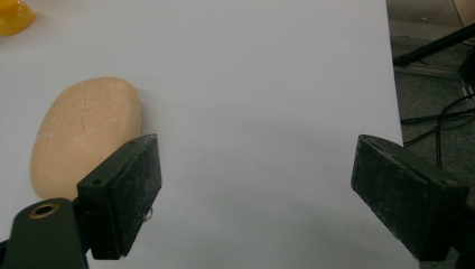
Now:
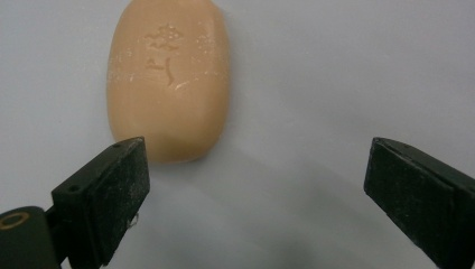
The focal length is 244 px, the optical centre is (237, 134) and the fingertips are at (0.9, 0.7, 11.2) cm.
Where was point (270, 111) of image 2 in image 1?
[182, 147]
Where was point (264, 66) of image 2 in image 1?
[176, 118]
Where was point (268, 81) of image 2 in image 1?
[179, 127]
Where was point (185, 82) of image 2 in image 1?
[95, 128]
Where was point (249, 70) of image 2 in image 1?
[163, 123]
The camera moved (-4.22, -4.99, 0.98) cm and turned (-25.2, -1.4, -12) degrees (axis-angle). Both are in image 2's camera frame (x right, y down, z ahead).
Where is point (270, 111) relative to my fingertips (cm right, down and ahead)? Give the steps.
In image 1: (182, 147)
Lens distortion: small
Without the rotation = (182, 147) rotated by (25.2, 1.4, 12) degrees = (194, 23)
Parallax in y = 23 − 111 = -88 px
Pixels from centre = 23 − 134 = -111 px
Depth = (focal length × move down − pixels from centre × move ahead) ÷ parallax = (244 × (-4.99) − (-111) × 0.98) ÷ (-88) = (-1217.56 − (-108.78)) ÷ (-88) = -1108.78 ÷ (-88) = 12.6 cm
Right of the camera = (x − centre x) × depth ÷ focal length = (270 − 237) × 12.6 ÷ 244 = 1.7 cm
Down from the camera = (y − centre y) × depth ÷ focal length = (111 − 134) × 12.6 ÷ 244 = -1.2 cm
From the fingertips = (right, down, depth) − fingertips = (1.7, -1.2, 12.6) − (0.9, 0.7, 11.2) = (0.8, -1.9, 1.4) cm
Between the fingers? no
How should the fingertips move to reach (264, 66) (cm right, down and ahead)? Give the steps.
In image 1: (176, 118)
Lens distortion: small
Without the rotation = (176, 118) rotated by (25.2, 1.4, 12) degrees = (191, -14)
Parallax in y = -14 − 66 = -80 px
Pixels from centre = -14 − 134 = -148 px
Depth = (focal length × move down − pixels from centre × move ahead) ÷ parallax = (244 × (-4.99) − (-148) × 0.98) ÷ (-80) = (-1217.56 − (-145.04)) ÷ (-80) = -1072.52 ÷ (-80) = 13.4 cm
Right of the camera = (x − centre x) × depth ÷ focal length = (264 − 237) × 13.4 ÷ 244 = 1.5 cm
Down from the camera = (y − centre y) × depth ÷ focal length = (66 − 134) × 13.4 ÷ 244 = -3.7 cm
From the fingertips = (right, down, depth) − fingertips = (1.5, -3.7, 13.4) − (0.9, 0.7, 11.2) = (0.6, -4.4, 2.2) cm
Between the fingers? no
